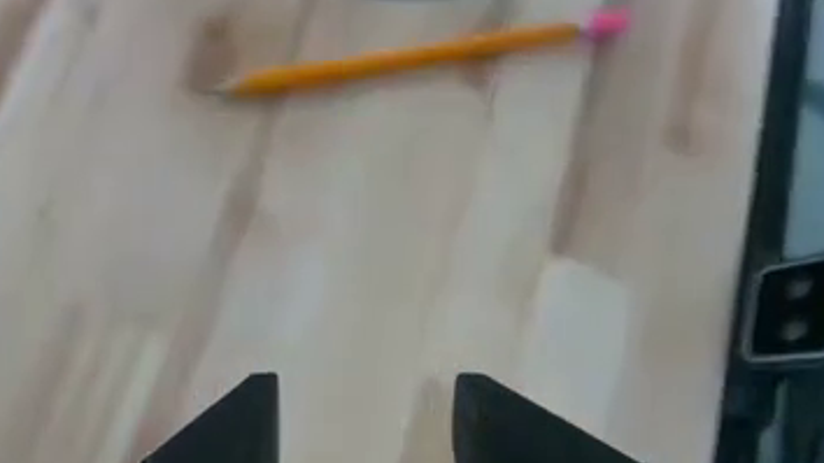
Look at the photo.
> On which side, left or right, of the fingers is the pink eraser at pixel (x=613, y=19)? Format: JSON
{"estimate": "right"}
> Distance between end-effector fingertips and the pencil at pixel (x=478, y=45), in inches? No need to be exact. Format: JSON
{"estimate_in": 10}
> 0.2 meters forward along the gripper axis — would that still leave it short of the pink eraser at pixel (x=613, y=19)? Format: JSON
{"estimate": true}
